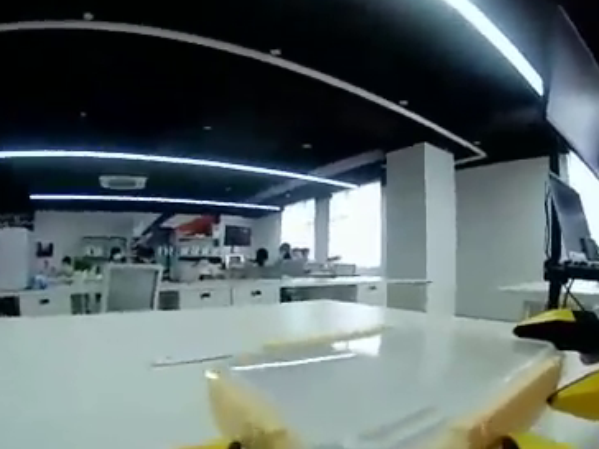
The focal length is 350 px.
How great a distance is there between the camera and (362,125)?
4.232m

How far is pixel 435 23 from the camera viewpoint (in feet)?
7.737

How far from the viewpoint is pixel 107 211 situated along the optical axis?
5.930 meters

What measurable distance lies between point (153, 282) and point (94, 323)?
4.670 feet

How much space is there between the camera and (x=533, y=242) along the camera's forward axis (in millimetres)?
3843

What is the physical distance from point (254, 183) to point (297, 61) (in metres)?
3.252

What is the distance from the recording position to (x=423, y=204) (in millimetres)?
4198

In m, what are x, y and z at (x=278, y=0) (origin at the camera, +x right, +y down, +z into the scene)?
(-0.246, -1.729, 2.270)

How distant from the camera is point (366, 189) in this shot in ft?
18.747

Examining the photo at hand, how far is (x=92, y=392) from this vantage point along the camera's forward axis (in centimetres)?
29.3

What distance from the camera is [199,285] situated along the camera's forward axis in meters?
2.634

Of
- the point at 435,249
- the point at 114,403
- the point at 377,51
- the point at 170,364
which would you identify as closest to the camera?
the point at 114,403

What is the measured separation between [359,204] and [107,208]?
4690mm

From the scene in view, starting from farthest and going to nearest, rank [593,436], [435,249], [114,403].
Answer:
1. [435,249]
2. [114,403]
3. [593,436]

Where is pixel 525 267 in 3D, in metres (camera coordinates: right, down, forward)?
(2.989, 0.487, 3.883)

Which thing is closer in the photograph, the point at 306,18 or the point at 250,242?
the point at 306,18

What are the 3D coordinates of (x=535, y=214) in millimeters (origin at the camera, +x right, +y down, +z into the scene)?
(3137, -247, 3901)

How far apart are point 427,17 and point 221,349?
9.241 ft

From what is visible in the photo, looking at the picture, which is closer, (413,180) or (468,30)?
(468,30)

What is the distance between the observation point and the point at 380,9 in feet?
7.544

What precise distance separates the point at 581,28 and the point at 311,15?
224.8 cm

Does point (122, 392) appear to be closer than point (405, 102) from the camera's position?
Yes

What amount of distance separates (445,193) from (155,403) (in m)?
4.617
